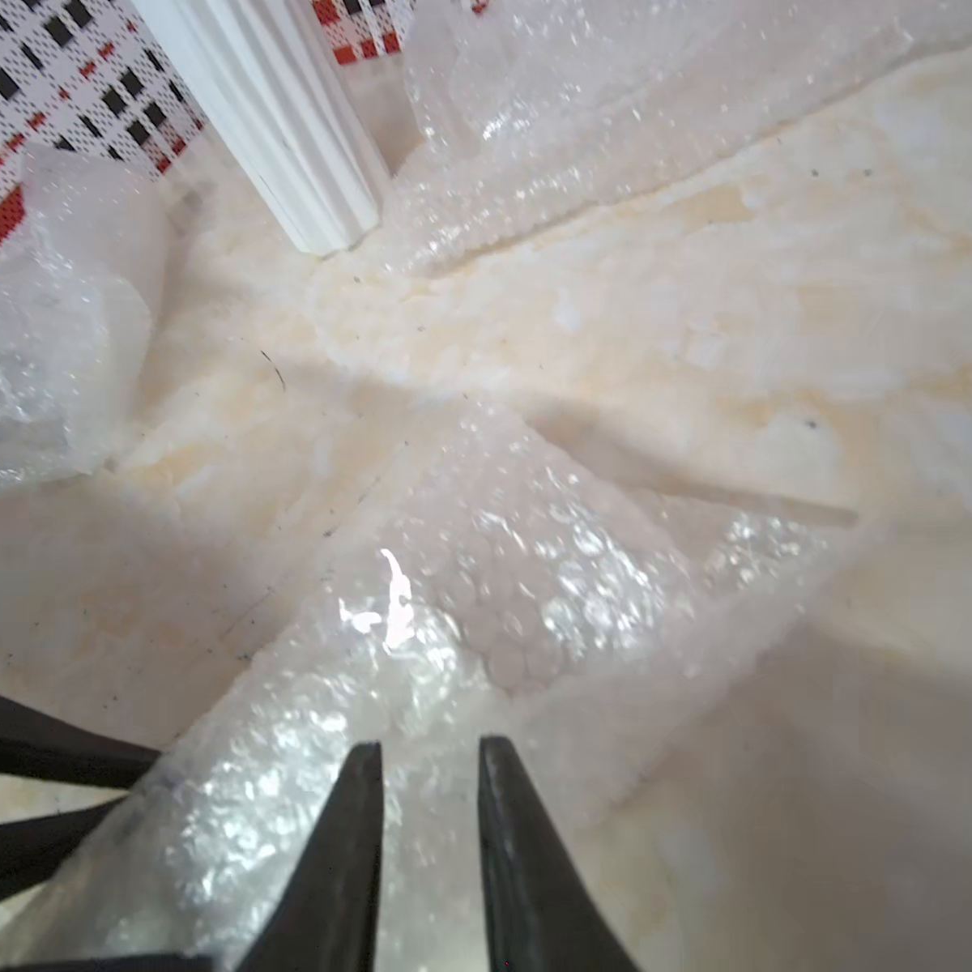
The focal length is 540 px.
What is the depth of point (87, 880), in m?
0.140
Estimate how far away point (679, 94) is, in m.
0.276
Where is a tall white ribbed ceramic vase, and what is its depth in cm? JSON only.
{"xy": [248, 52], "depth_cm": 27.9}
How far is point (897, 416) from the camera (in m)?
0.175
